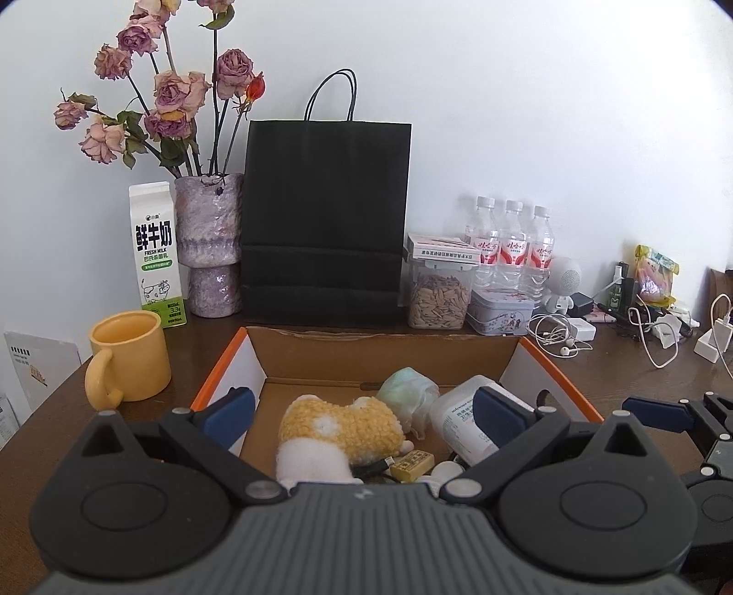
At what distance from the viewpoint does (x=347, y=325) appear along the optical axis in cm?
55.0

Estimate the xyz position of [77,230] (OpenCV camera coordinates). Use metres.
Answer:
(-0.663, -0.174, 0.570)

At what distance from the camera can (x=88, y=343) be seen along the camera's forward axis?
26.11 inches

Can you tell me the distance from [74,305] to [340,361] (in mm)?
745

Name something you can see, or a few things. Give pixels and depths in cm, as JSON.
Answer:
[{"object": "tin", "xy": [502, 311], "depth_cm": 53.5}, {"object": "rolled pale green cloth", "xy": [408, 389], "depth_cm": 29.5}, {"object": "black paper bag", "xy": [328, 220], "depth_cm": 50.0}, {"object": "yellow-and-white plush toy", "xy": [339, 430], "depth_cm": 24.4}, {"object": "open cardboard box", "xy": [390, 348], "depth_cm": 37.3}, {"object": "seed jar", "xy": [438, 293], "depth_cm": 53.6}]

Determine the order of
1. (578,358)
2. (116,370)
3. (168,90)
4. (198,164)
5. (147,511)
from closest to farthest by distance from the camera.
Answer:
(147,511)
(116,370)
(168,90)
(198,164)
(578,358)

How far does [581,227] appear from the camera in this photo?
62.6 cm

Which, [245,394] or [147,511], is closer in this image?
[147,511]

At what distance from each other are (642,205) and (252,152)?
34.27 inches

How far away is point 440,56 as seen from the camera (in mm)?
504

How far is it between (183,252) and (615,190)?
89.2 centimetres

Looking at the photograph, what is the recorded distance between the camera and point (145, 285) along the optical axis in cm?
44.8

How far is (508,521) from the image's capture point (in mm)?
47

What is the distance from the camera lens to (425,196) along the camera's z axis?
1.970 ft

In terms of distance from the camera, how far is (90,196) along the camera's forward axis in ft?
1.794

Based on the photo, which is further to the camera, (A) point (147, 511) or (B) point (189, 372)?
(B) point (189, 372)

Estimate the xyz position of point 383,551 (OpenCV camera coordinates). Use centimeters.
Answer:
(0.3, 3.8, 4.3)

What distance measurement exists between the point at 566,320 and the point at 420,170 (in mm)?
389
